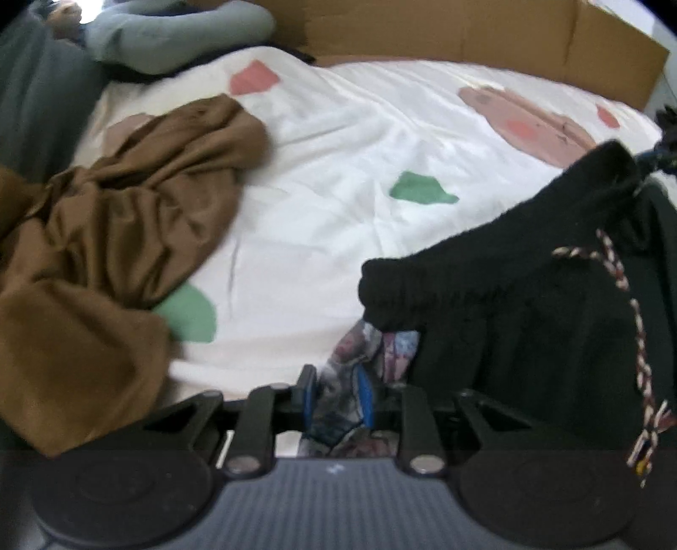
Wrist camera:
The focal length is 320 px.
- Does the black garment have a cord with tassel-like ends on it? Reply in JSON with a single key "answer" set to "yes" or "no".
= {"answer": "yes"}
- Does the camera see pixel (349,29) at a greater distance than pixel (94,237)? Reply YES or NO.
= YES
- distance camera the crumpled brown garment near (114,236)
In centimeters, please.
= 17.9
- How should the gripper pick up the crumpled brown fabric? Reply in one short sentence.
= Pinch a raised fold of the fabric and lift it slowly so it doesn't drag the bedding along.
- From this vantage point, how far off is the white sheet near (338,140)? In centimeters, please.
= 27.8
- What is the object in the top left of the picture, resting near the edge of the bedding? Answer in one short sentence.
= It is a soft, rounded grey-blue cushion that looks like a neck pillow.
